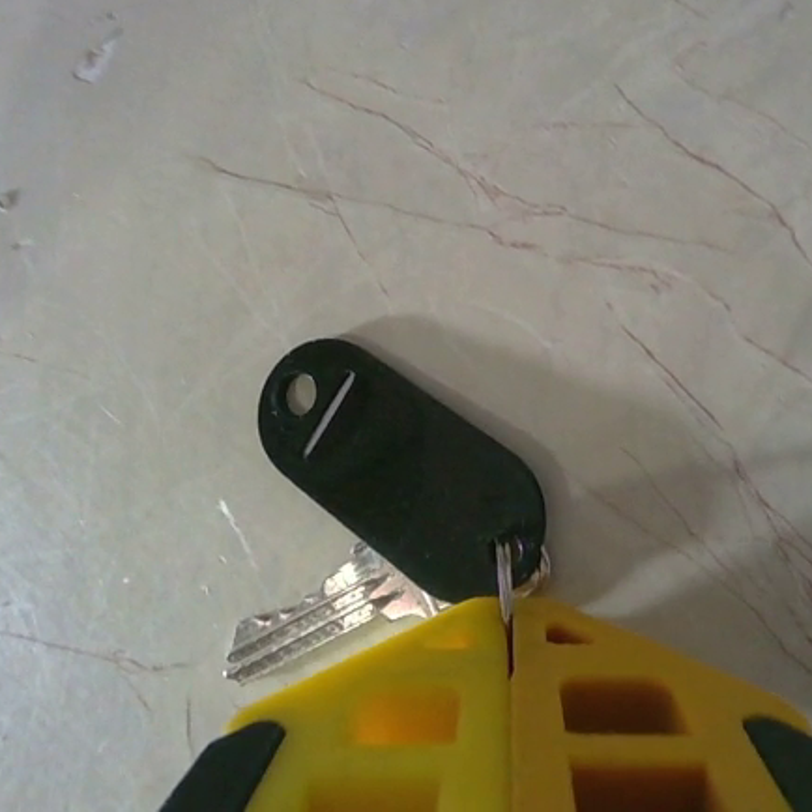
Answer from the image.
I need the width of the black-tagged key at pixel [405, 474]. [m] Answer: 0.022 m
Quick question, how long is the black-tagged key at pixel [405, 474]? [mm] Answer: 49 mm
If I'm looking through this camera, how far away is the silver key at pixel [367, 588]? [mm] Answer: 105 mm
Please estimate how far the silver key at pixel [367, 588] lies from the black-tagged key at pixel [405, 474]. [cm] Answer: 1.8 cm
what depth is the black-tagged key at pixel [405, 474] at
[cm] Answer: 10.2 cm
